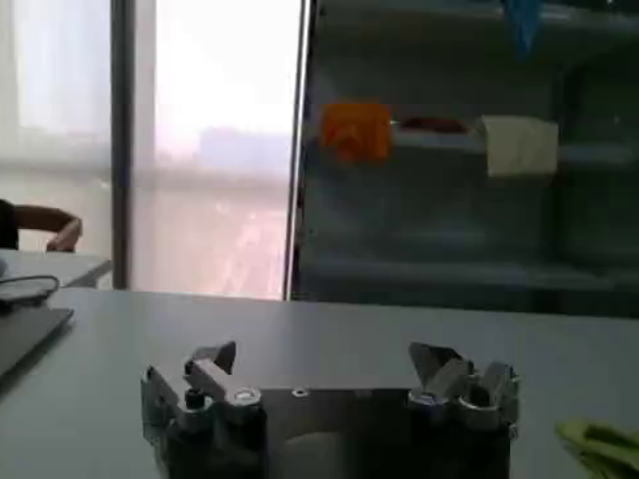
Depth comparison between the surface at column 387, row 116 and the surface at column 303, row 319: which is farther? the surface at column 387, row 116
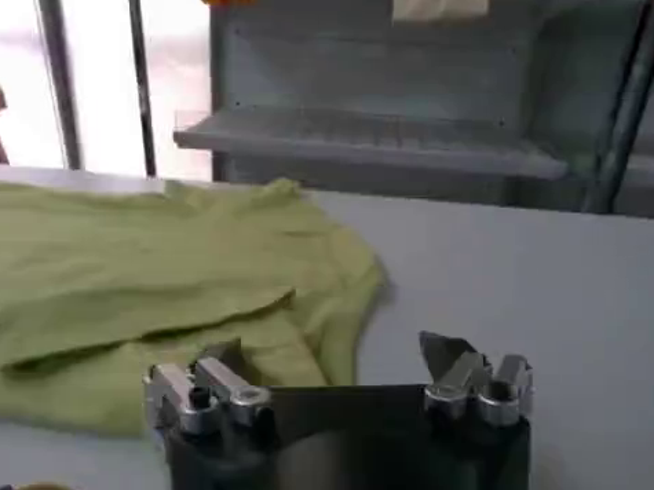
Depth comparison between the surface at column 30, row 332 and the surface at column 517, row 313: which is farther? the surface at column 517, row 313
